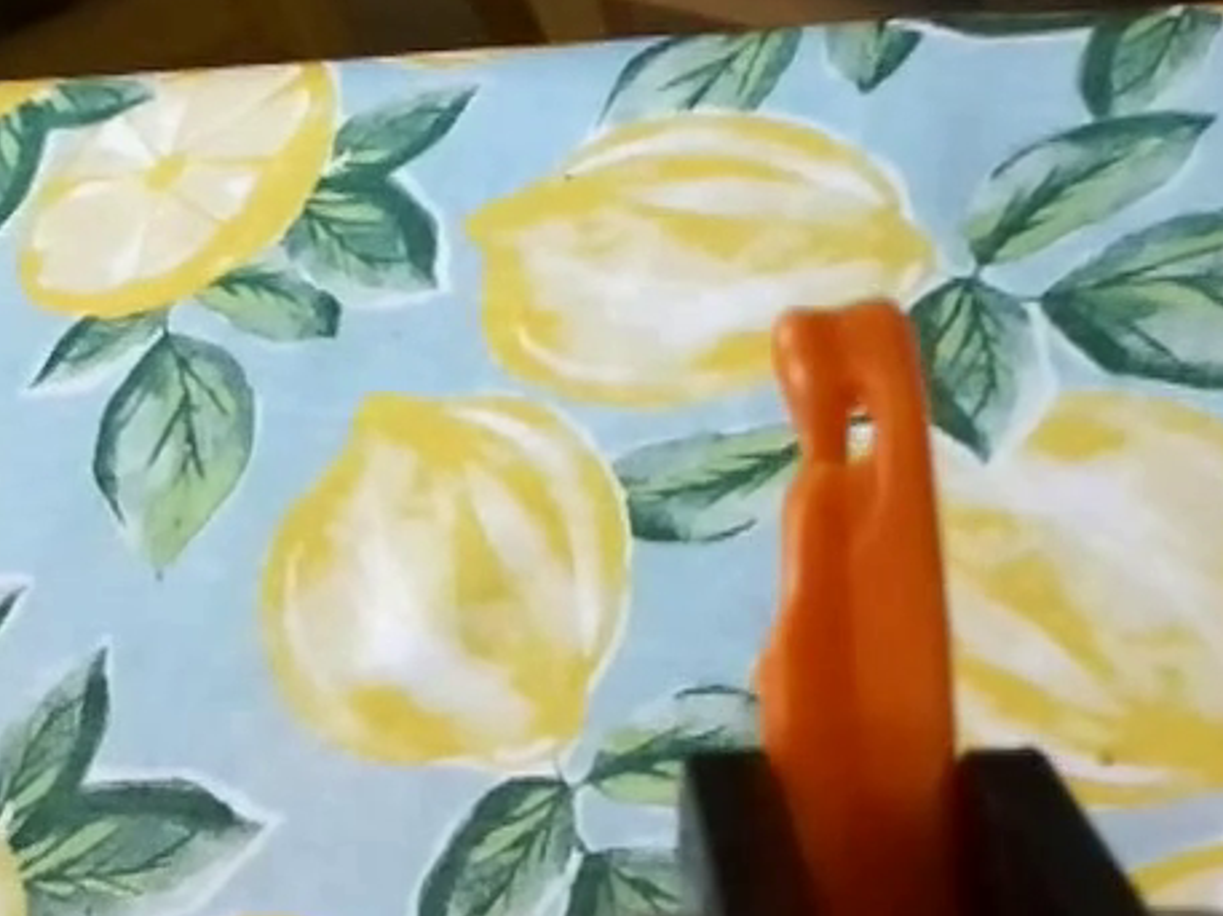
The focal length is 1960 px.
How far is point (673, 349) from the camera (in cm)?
34.7
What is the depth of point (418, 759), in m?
0.32
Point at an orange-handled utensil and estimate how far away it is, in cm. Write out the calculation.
Position in the image: (868, 654)
Edge pixels: (768, 764), (955, 752)
Apparent size = sqrt((955 - 768)**2 + (764 - 752)**2) = 187 px
True size ~ 1.6 cm
Depth = focal length * true size / apparent size = 1960 * 1.6 / 187 = 16.8 cm
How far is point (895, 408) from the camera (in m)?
0.17
